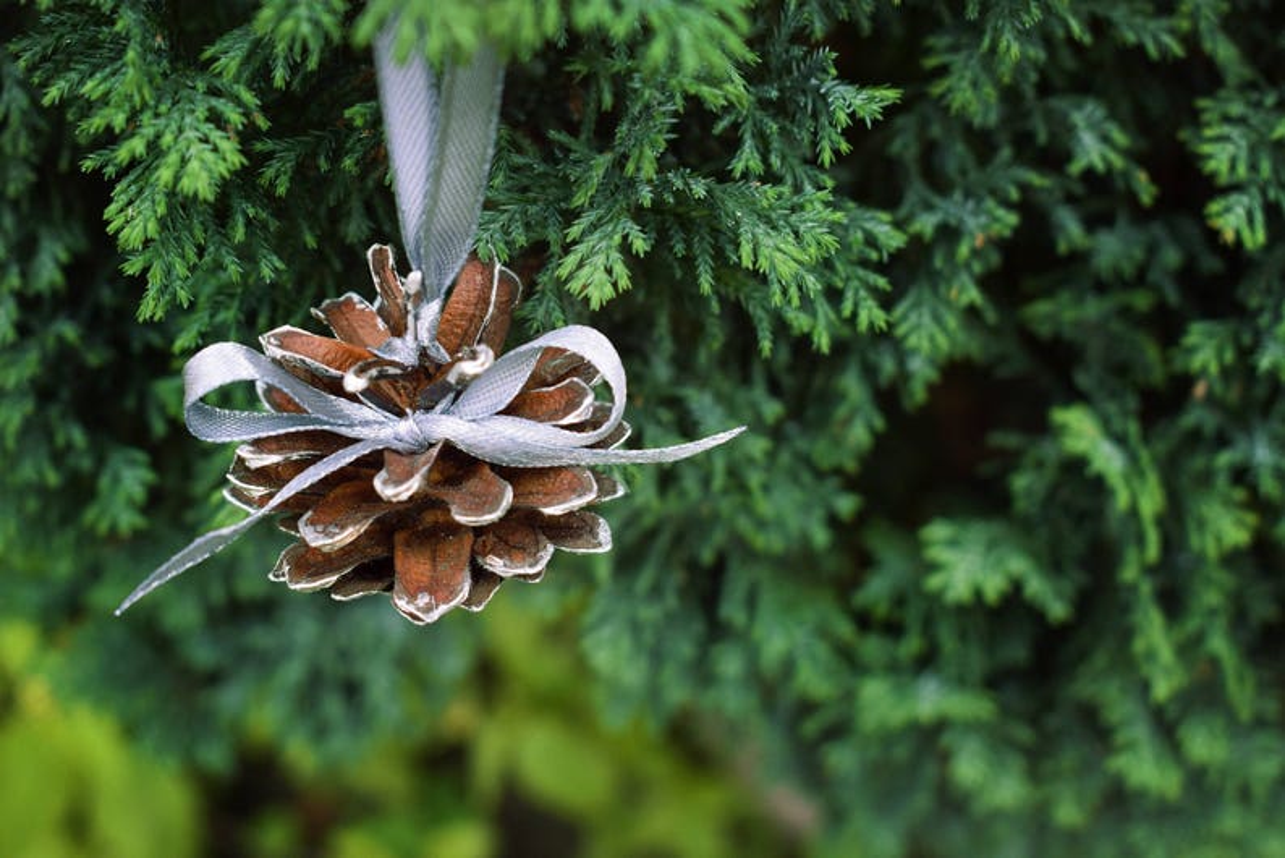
How long is the ribbon tail @ (241, 526) at its longest point? Give it in metres.
Answer:
0.051 m
What's the grasp width for the silver ribbon @ (403, 433)? Give it in metres.
Answer:
0.006 m
I'm curious how wide the pine cone @ (436, 488) is. Give it in metres.
Answer:
0.060 m
what is distance between the pine cone scale @ (342, 515) and the silver ribbon @ (403, 433)
Give it in metres.
Answer:
0.017 m
Compute the real length of the silver ribbon @ (403, 433). Give it in metres.
Answer:
0.089 m
Compute the norm of the vector from the pine cone @ (436, 488) to the ribbon tail @ (241, 526). Give it in metres.
Answer:
0.031 m
